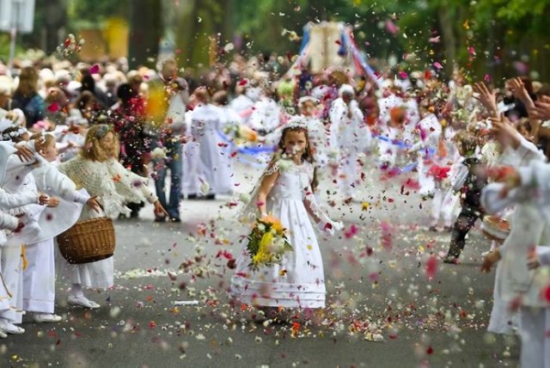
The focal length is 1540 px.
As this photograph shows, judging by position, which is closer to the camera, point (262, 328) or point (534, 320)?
point (534, 320)

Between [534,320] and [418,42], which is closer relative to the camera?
[534,320]

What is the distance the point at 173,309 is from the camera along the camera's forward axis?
12.7 m

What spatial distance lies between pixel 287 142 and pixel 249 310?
1.39 metres

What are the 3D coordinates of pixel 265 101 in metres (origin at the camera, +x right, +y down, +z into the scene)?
(-0.16, -1.43, 26.61)

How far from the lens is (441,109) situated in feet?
49.6

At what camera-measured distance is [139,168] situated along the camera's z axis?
1700 cm

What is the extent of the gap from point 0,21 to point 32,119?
33.3ft

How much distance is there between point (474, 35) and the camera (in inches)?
1267

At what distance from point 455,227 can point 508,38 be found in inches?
706

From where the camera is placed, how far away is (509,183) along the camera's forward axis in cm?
740

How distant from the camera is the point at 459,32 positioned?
39.2 meters

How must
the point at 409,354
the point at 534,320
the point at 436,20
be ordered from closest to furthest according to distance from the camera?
the point at 534,320, the point at 409,354, the point at 436,20

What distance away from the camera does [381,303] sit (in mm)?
12992

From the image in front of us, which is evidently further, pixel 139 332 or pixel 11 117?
pixel 11 117

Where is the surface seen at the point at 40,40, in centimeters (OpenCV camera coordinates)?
(-953, -582, 6281)

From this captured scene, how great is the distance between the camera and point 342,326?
11.7 metres

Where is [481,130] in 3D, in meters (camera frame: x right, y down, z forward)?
(2.08, -0.54, 15.52)

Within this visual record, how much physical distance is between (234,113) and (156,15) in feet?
45.4

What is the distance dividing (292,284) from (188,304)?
4.90ft

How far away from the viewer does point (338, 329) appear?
38.1 ft

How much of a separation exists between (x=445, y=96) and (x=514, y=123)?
0.75 meters

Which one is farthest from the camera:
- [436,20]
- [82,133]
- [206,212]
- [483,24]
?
[436,20]
